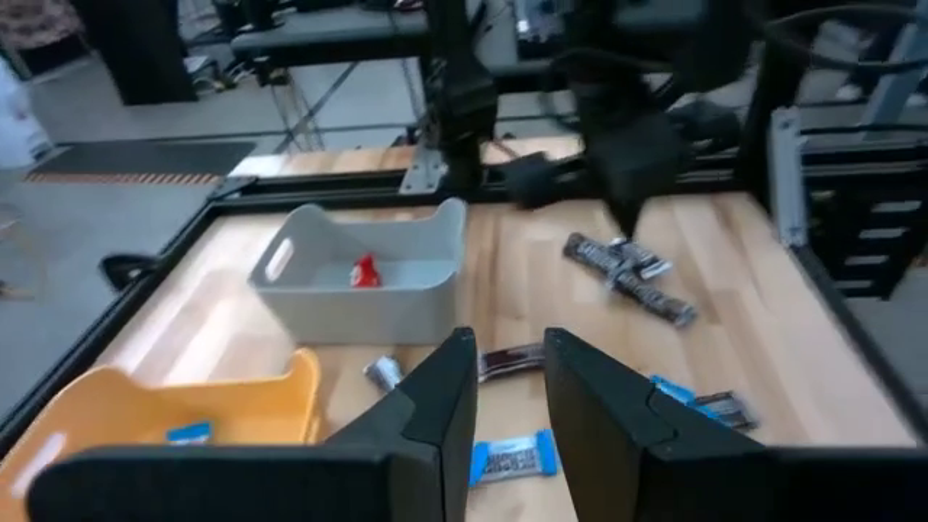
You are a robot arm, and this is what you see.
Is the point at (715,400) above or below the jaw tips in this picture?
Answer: below
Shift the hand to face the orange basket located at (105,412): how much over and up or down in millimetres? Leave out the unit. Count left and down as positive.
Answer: [+301, +182]
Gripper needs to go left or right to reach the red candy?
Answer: left
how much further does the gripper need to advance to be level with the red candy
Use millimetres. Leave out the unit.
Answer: 370
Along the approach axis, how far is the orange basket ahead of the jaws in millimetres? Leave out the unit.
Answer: 211
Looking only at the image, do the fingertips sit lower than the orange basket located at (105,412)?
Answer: no
